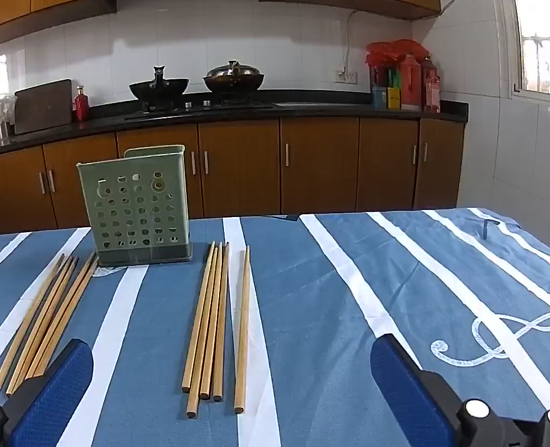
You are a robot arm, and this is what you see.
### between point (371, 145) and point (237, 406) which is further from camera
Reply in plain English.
It would be point (371, 145).

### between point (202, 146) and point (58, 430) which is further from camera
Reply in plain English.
It would be point (202, 146).

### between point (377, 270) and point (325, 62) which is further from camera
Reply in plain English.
It would be point (325, 62).

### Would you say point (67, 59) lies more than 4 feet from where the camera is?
yes

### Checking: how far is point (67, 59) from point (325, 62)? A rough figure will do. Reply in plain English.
It's about 5 feet.

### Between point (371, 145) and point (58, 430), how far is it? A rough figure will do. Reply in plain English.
Just about 6 feet.

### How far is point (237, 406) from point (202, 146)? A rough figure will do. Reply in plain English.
Around 5 feet.

